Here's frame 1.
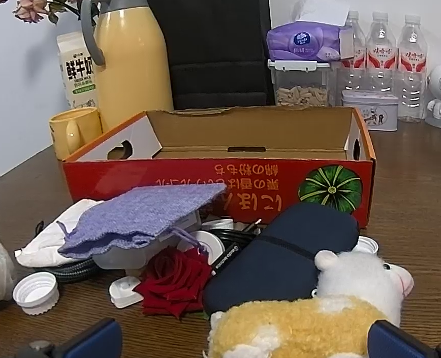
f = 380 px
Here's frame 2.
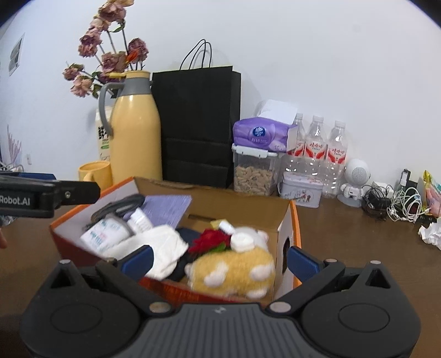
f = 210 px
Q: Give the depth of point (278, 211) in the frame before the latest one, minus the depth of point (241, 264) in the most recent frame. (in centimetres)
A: 13.9 centimetres.
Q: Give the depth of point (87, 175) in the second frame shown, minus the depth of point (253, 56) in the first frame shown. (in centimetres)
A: -26.6 centimetres.
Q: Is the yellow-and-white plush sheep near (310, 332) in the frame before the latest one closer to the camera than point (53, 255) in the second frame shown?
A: Yes.
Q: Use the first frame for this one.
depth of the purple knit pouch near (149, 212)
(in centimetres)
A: 26.9 centimetres.
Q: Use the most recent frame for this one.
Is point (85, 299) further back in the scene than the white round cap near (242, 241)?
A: No.
